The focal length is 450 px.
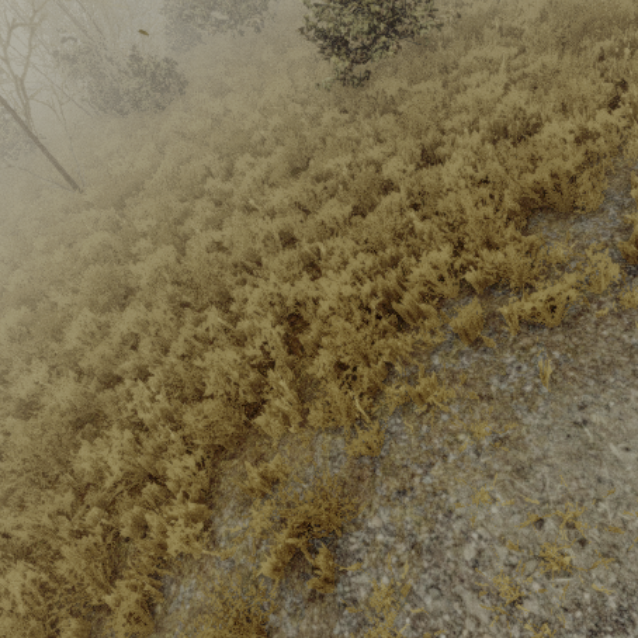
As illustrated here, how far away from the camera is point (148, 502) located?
4.89 metres

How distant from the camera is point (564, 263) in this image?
4.38 metres

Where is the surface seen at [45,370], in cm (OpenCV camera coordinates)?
(-399, 71, 668)

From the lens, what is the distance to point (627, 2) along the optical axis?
6.14 meters

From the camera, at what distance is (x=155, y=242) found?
827cm

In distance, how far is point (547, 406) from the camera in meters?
3.63

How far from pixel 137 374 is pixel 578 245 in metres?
5.55

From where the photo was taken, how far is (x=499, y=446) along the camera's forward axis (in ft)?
11.8

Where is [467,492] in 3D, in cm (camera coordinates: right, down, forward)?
(110, 127, 350)

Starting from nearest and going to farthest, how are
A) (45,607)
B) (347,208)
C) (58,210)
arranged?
(45,607) < (347,208) < (58,210)

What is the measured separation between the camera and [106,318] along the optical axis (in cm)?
701

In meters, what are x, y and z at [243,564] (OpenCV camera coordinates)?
(-0.61, 1.96, 3.88)

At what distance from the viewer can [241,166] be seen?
817 cm

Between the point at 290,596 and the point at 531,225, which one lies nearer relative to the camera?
the point at 290,596

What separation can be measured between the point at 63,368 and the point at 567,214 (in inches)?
269

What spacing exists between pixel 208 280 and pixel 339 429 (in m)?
3.21

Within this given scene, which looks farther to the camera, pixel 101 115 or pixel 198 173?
pixel 101 115

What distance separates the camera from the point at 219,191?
28.2ft

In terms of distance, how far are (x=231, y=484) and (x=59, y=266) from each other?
6.81 m

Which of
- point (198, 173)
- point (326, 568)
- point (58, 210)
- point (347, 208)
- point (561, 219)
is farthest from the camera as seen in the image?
point (58, 210)

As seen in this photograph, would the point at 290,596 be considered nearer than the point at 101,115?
Yes

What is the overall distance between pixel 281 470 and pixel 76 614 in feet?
7.32

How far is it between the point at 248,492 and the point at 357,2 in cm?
760
